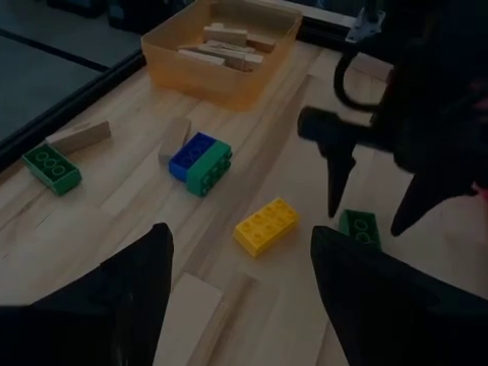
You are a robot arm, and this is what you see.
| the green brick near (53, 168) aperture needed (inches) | 1.4 |
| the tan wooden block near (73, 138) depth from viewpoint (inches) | 15.7 |
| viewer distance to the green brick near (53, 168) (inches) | 14.3 |
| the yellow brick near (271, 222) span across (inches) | 1.4 |
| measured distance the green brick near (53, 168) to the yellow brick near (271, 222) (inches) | 9.6 |
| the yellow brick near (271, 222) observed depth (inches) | 13.1 |
